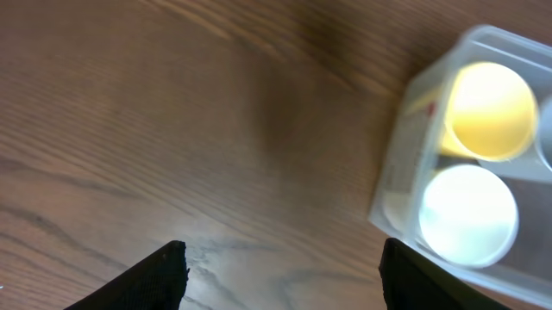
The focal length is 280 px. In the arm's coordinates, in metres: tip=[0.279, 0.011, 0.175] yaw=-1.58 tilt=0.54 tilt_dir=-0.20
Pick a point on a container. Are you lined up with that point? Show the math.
Container: at (518, 275)
Where the gripper would land: (256, 204)
Offset right in the picture ≈ 0.291 m
Offset up in the picture ≈ -0.079 m
Picture right, in the arm's axes = (cos(yaw), sin(yaw)) = (cos(-1.58), sin(-1.58)) = (-0.009, -1.000)
Picture up, in the arm's axes = (-sin(yaw), cos(yaw)) = (1.000, -0.009)
Move = offset right * picture right + offset up * picture up = 0.291 * (-0.009, -1.000) + (-0.079) * (1.000, -0.009) = (-0.082, -0.290) m
New position = tip + move = (0.279, 0.011) + (-0.082, -0.290) = (0.197, -0.279) m
Distance to move = sqrt((-0.082)^2 + (-0.290)^2) = 0.301 m
Lined up (within 0.02 m)? 0.301 >= 0.02, so no
